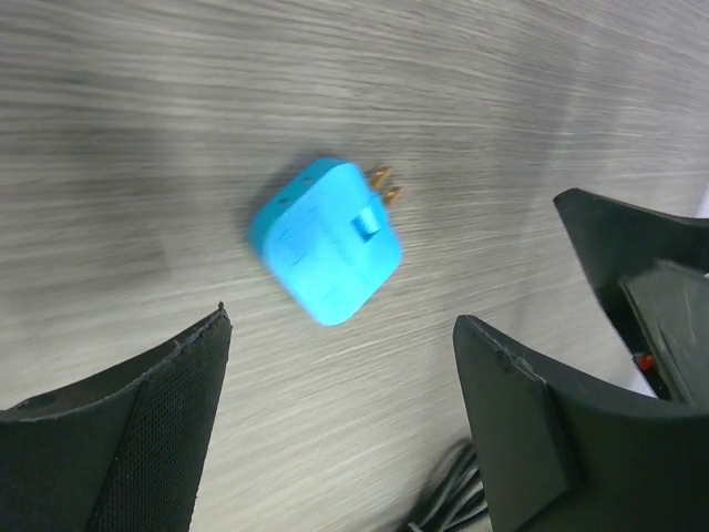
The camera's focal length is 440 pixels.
distance from camera to the spot at pixel [298, 447], in mm? Reply in plain English.
Answer:
240 millimetres from the camera.
Work out how much farther the spot at pixel [469, 52] lies from the camera than the spot at pixel [302, 23] does. I need it in mm. Reply in plain English.
Answer:
53 millimetres more distance.
Next, the distance between the spot at pixel [616, 439] and the spot at pixel [214, 180]. I need it in mm. Reply in plain English.
Answer:
It comes to 148 millimetres.
Checking: how far is the spot at pixel [214, 180] from my camera right now, in mm? Reply in plain English.
Answer:
The spot at pixel [214, 180] sits about 163 millimetres away.
I'd like the distance from the camera to the spot at pixel [616, 439]. I need it in mm. Reply in plain English.
Answer:
60 millimetres or so.
How far apart are the spot at pixel [298, 447] and the spot at pixel [469, 52] in real space, point to point, in mm? Reply in plain English.
Answer:
approx 226 millimetres
Looking at this photo, is the spot at pixel [521, 263] or the spot at pixel [161, 486] farther from where the picture was taken? Reply in plain English.
Answer:
The spot at pixel [521, 263], I'd say.
If I drew a straight line from the spot at pixel [302, 23] to the spot at pixel [521, 263], how long would it be, in mm? Reply in plain English.
Answer:
Straight line: 222 millimetres.
